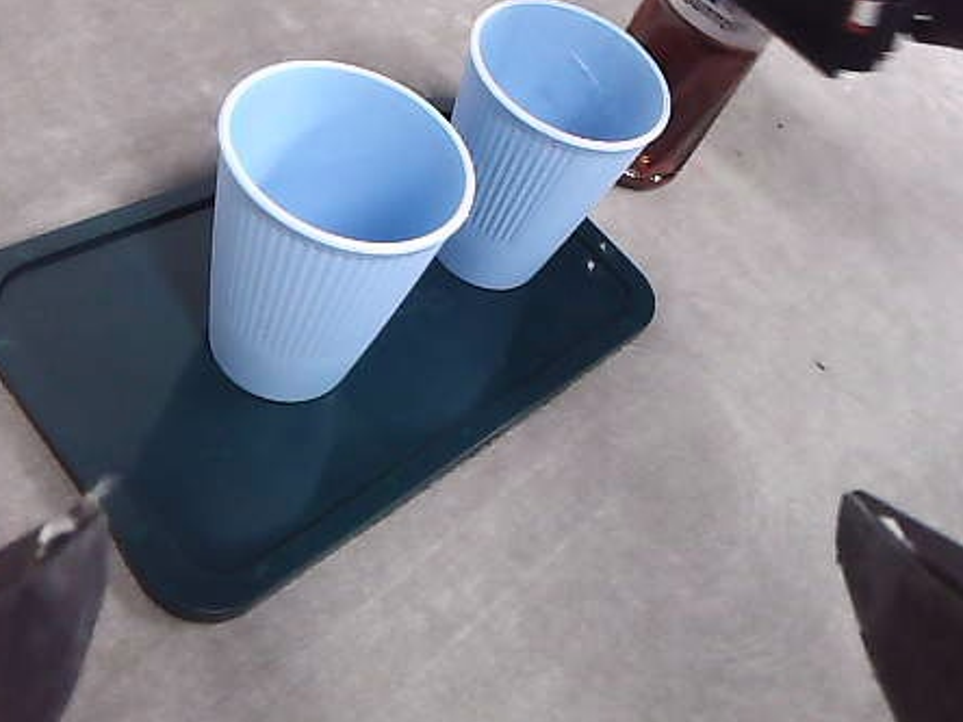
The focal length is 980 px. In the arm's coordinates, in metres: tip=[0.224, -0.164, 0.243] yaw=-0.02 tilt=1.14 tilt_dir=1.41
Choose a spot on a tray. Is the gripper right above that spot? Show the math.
Tray: pixel (239, 488)
Going straight down, the gripper lands: below the picture
Gap right in the picture ≈ -0.029 m
Gap up in the picture ≈ 0.127 m
Picture right, in the arm's axes = (cos(yaw), sin(yaw)) = (cos(-0.02), sin(-0.02)) = (1.000, -0.020)
Picture up, in the arm's axes = (-sin(yaw), cos(yaw)) = (0.020, 1.000)
Move = gap right × picture right + gap up × picture up = -0.029 × (1.000, -0.020) + 0.127 × (0.020, 1.000) = (-0.026, 0.128) m
Goal = tip + move = (0.224, -0.164) + (-0.026, 0.128) = (0.198, -0.036) m
Length of the move = √((-0.026)² + 0.128²) = 0.131 m
Lined up (within 0.02 m)? 0.131 ≥ 0.02, so no
